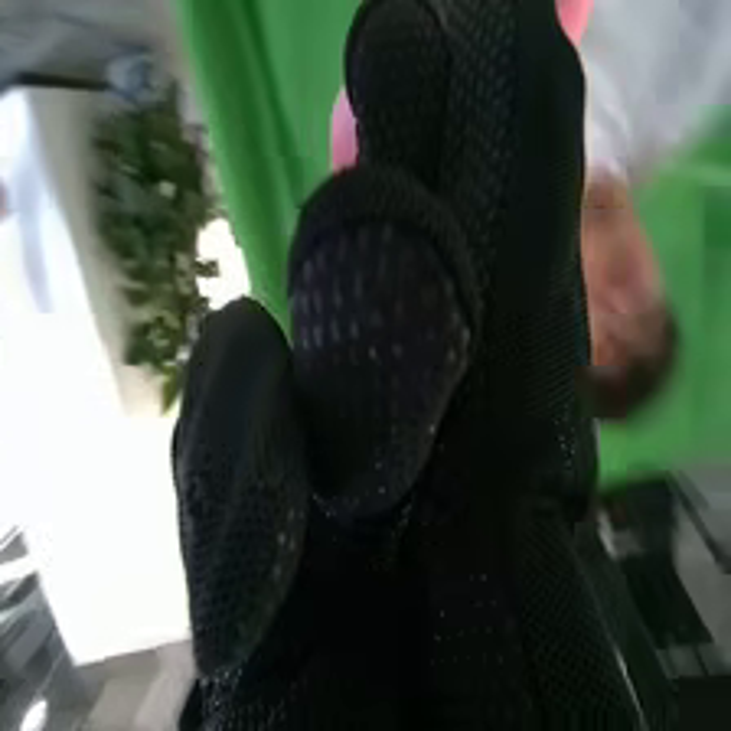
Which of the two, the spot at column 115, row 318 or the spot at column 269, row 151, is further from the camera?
The spot at column 115, row 318 is the more distant one.
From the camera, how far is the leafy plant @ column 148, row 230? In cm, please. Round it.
I'd say 247 cm.
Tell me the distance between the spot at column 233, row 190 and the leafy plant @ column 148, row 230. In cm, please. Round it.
approx 168 cm
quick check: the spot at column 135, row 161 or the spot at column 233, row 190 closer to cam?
It's the spot at column 233, row 190.
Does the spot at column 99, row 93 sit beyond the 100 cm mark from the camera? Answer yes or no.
Yes.
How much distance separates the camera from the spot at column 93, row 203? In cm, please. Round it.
Estimated at 233 cm.
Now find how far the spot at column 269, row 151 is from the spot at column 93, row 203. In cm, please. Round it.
approx 184 cm
